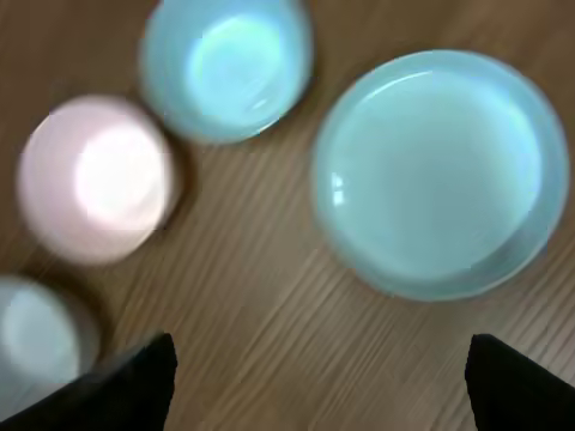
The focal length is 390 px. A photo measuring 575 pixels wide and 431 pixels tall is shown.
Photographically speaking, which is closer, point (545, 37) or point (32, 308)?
point (545, 37)

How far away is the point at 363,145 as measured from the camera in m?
0.311

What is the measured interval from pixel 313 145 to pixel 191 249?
0.139 meters

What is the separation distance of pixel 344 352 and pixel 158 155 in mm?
231

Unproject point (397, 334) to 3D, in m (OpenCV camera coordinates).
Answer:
(0.092, 0.100, 0.319)

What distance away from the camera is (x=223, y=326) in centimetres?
34.4

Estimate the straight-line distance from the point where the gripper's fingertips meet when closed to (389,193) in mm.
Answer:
236

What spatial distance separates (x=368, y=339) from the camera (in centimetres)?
32.3

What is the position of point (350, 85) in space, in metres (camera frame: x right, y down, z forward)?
(0.051, -0.105, 0.311)

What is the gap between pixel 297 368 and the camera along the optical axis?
0.335m

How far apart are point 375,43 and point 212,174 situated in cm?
17.1

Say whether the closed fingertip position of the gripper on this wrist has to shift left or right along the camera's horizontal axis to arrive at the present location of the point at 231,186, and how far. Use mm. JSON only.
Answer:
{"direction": "left", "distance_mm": 53}

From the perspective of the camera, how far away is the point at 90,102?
1.020ft

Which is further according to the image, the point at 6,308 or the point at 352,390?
the point at 6,308

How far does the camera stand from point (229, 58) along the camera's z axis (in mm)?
324

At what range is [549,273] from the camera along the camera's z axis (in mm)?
294

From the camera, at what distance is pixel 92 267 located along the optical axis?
361mm

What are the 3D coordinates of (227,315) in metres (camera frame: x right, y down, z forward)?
(-0.052, 0.087, 0.343)

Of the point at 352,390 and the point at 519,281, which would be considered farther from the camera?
the point at 352,390

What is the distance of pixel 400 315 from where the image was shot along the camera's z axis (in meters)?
0.318

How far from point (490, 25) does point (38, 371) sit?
19.36 inches

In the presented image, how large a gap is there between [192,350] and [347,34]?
11.81 inches

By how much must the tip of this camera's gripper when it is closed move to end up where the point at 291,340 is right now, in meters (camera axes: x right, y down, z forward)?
(-0.002, 0.073, 0.240)

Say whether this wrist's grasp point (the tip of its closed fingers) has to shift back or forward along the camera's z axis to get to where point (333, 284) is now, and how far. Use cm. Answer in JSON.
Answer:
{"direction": "forward", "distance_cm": 23.0}

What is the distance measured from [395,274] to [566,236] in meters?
0.137
